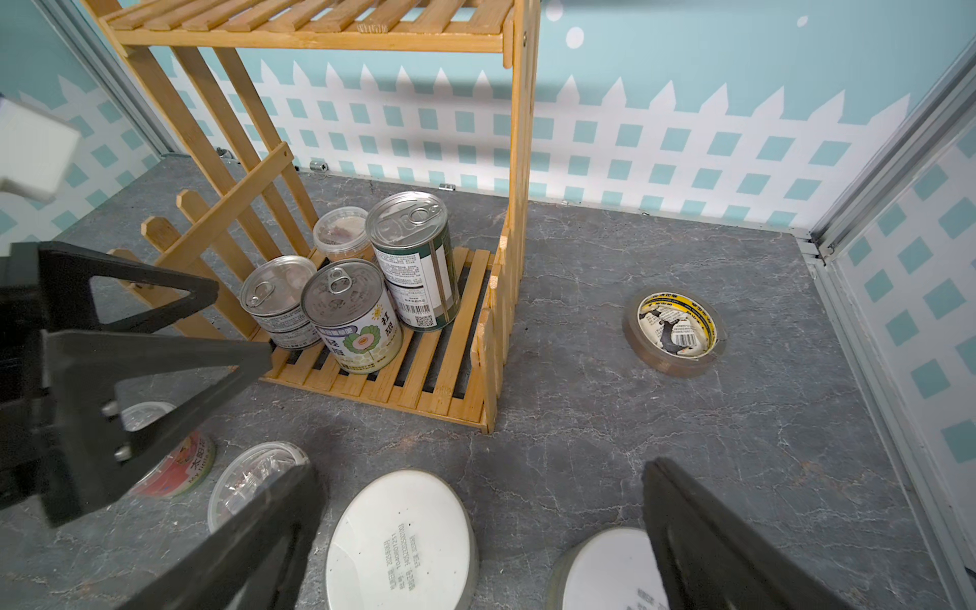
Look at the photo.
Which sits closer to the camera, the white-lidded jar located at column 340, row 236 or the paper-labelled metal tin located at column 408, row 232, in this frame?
the paper-labelled metal tin
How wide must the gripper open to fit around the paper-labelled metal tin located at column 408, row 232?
6.7 cm
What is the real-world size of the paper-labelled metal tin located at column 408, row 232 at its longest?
13.9 cm
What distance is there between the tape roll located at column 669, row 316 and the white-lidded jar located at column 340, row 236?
39.1 cm
